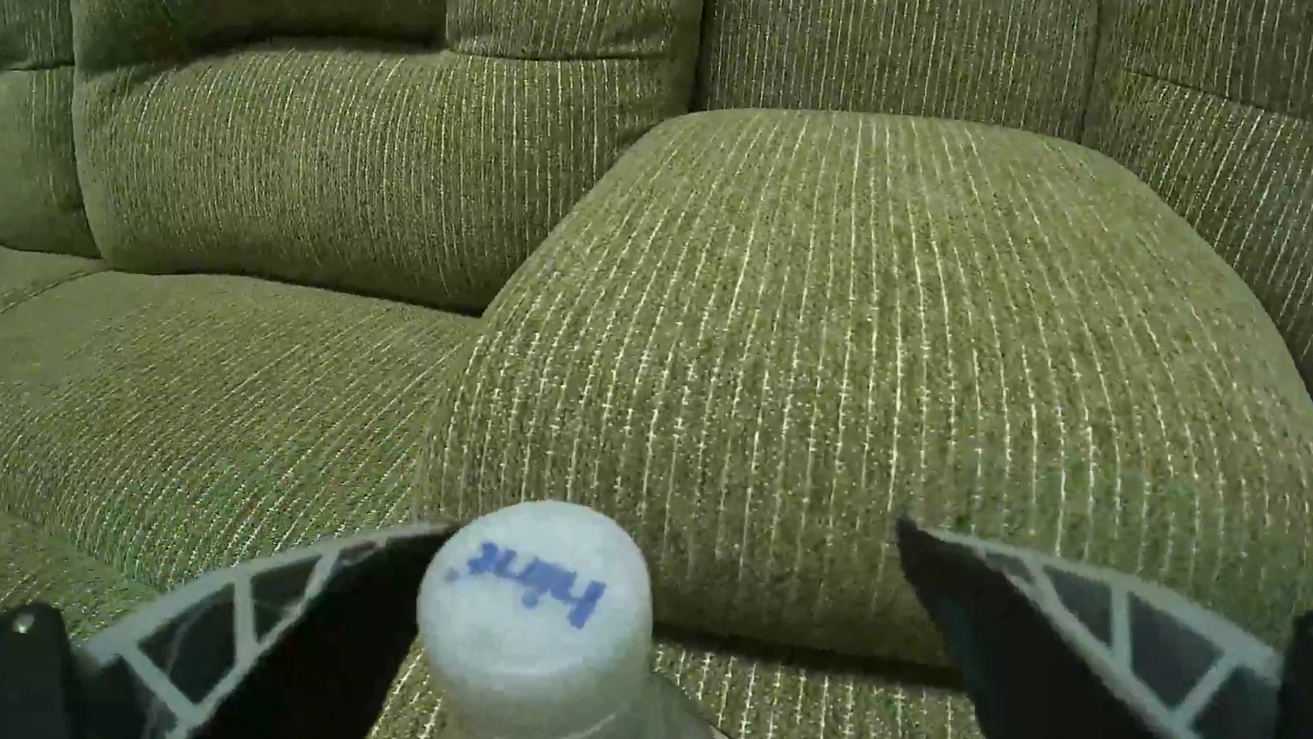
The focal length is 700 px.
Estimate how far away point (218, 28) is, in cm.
52.2
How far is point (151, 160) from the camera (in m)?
0.540
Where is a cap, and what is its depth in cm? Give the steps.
Location: (537, 592)
Edges: (502, 508), (577, 732)
Apparent span = sqrt((577 - 502)^2 + (732 - 508)^2) = 236 px
True span: about 3.5 cm
Distance = focal length * true span / apparent span = 700 * 3.5 / 236 = 10.4 cm
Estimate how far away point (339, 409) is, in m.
0.404
